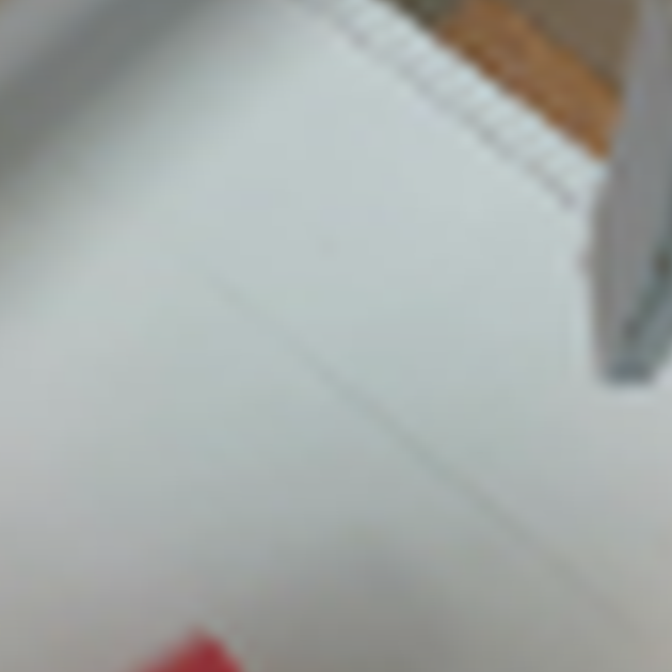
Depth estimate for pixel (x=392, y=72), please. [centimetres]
~38.6cm

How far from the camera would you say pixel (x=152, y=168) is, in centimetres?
~36.7cm

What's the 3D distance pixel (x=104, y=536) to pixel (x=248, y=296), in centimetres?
~6.1cm

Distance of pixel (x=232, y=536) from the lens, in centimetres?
~33.7cm

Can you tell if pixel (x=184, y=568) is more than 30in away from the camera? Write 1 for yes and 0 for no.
0

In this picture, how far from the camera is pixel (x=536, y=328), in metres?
~0.366m

